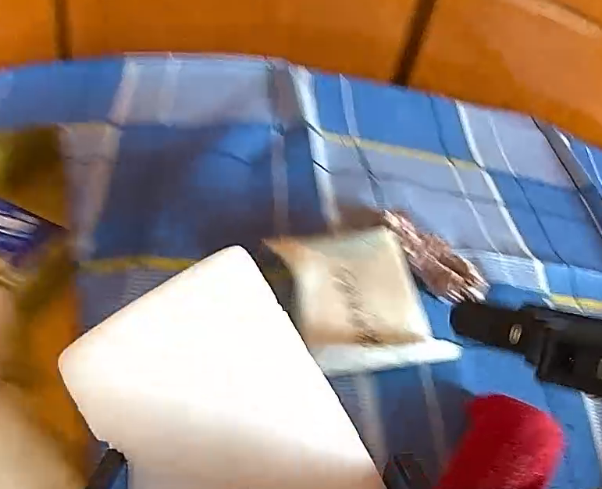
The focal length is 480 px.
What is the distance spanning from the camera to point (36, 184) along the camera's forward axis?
304mm

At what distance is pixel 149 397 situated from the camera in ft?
0.347

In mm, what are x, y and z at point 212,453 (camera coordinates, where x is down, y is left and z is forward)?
(48, 20, 103)

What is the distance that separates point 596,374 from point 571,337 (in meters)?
0.015

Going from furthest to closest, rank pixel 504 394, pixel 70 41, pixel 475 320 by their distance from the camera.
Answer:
pixel 70 41
pixel 504 394
pixel 475 320

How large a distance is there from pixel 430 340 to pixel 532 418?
0.075m

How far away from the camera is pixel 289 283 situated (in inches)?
10.67

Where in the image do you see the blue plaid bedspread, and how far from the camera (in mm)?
[419, 152], 429 mm

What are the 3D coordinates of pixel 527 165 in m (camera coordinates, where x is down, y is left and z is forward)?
(-0.093, -0.242, 0.473)

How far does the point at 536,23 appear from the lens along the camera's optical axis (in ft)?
1.570

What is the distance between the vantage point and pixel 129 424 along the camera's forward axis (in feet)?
0.338

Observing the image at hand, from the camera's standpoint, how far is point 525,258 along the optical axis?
0.361 meters

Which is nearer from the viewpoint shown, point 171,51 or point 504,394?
point 504,394

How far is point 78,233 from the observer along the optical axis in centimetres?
28.8

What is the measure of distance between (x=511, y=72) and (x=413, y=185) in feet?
0.910

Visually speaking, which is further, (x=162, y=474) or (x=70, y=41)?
(x=70, y=41)

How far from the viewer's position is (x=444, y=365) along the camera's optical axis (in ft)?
0.890

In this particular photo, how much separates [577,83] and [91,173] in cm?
58.2
